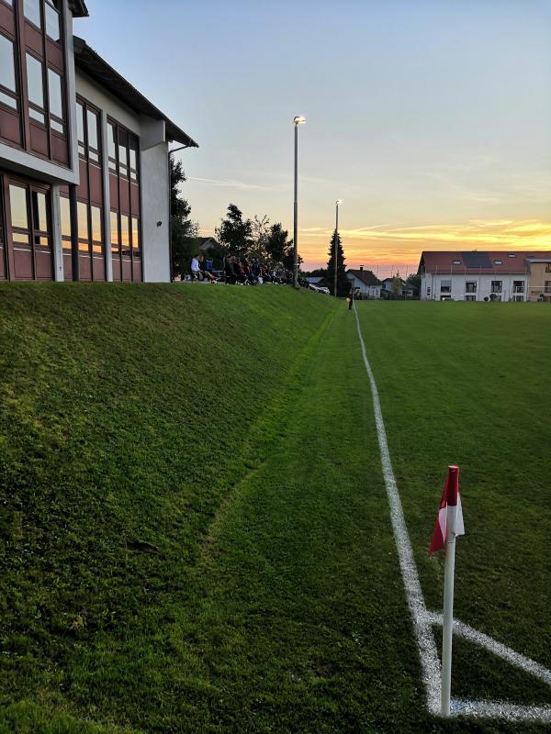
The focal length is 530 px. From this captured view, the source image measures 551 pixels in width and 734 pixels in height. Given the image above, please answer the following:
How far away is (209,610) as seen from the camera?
14.6 feet

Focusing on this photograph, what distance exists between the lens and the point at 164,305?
14094mm

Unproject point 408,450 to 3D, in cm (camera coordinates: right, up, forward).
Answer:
(220, -138, 872)

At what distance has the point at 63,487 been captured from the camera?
217 inches

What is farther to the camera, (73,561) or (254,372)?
(254,372)

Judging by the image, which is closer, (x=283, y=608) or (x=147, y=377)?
(x=283, y=608)

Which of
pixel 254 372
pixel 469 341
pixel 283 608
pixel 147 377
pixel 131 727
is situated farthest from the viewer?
pixel 469 341

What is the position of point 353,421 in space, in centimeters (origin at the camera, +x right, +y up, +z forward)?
(154, -108, 1041)

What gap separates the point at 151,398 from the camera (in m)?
8.55

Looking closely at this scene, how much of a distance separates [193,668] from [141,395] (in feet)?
17.2

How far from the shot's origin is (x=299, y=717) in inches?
134

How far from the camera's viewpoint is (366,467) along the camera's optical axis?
25.9 ft

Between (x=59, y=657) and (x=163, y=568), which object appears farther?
(x=163, y=568)

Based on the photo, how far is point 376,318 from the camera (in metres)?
39.0

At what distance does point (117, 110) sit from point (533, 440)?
836 inches

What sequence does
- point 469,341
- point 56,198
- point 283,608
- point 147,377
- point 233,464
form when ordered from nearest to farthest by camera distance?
point 283,608 → point 233,464 → point 147,377 → point 56,198 → point 469,341

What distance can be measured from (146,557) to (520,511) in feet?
14.4

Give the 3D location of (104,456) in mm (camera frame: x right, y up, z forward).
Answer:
(-2071, -1083, 6363)

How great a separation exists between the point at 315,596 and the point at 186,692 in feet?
4.86

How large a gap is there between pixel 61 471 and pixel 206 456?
240 centimetres

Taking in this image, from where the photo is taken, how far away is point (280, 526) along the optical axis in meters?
6.01

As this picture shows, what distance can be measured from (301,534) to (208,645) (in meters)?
1.99

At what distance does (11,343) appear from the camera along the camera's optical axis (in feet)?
24.9
